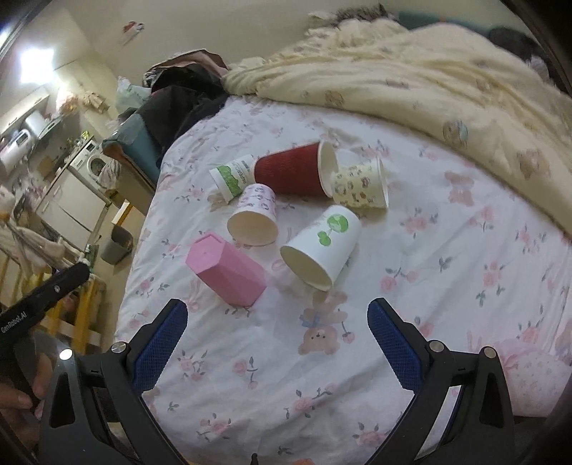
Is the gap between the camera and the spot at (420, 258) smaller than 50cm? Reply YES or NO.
YES

